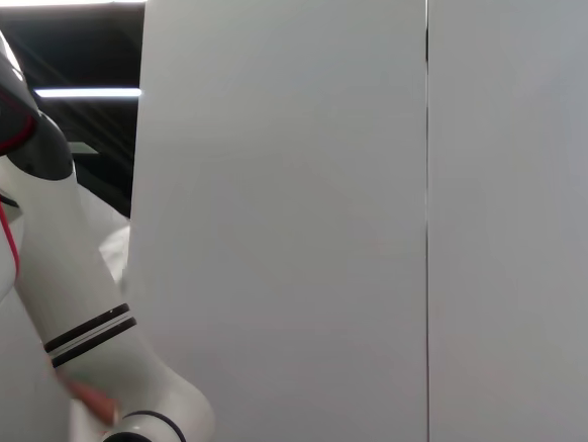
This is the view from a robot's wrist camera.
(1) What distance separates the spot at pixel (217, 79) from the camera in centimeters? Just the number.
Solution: 84.9
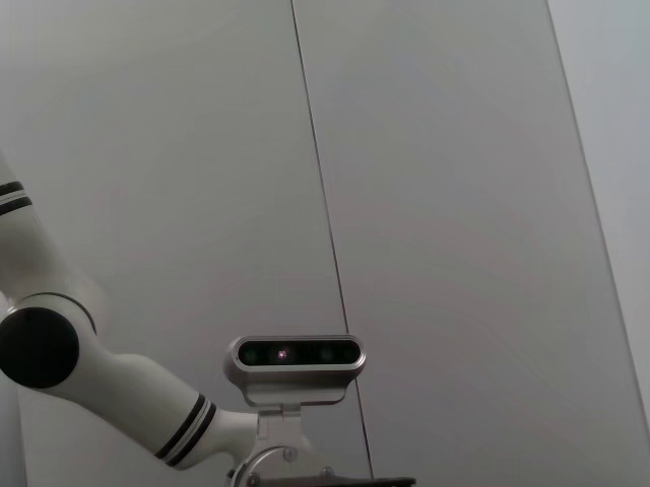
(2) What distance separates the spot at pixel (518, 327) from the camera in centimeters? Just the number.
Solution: 82.0
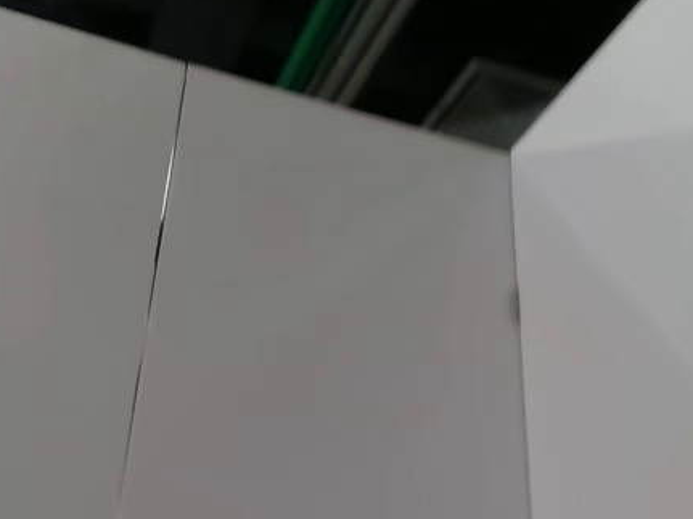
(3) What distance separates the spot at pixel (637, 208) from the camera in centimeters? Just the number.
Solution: 90.1
